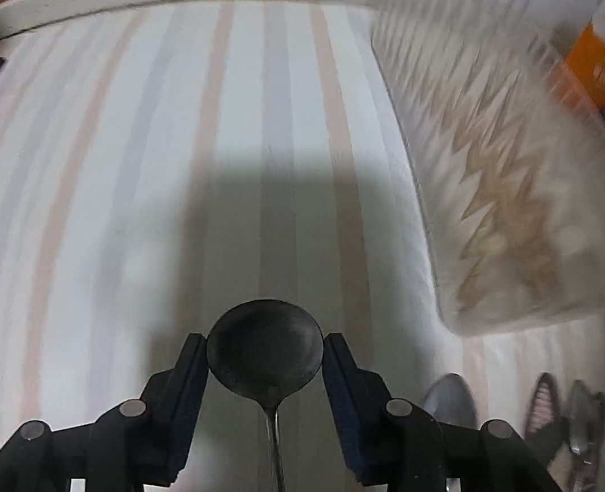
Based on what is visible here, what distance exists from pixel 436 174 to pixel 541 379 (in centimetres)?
13.8

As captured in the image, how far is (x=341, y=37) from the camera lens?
25.4 cm

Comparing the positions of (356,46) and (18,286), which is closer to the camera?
(18,286)

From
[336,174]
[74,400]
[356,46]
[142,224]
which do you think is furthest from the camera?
[356,46]

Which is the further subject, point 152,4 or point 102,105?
point 152,4

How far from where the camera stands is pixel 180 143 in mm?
188

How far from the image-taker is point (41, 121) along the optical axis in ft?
0.605

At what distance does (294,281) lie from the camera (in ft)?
0.540

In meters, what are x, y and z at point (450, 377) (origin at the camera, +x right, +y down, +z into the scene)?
(0.076, 0.065, 0.155)

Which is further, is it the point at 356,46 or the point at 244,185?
the point at 356,46

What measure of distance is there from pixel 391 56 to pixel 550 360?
23.2 cm

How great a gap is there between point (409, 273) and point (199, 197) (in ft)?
0.384

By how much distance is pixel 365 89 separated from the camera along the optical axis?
22.8 centimetres

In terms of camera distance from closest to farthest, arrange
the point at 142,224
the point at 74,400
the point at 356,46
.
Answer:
the point at 74,400 → the point at 142,224 → the point at 356,46

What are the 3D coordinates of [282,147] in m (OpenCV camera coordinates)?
(-0.011, -0.057, 0.196)

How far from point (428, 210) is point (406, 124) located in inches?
2.47

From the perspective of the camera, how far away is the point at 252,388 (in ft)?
0.297

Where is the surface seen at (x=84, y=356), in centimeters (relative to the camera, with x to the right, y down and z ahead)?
(-10.1, 5.3, 13.3)

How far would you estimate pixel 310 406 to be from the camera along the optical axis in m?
0.142

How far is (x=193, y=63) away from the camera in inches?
8.65

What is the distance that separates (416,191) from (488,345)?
9.8 cm

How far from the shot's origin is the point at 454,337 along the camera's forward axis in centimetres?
16.4

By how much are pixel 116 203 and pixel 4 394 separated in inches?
4.87
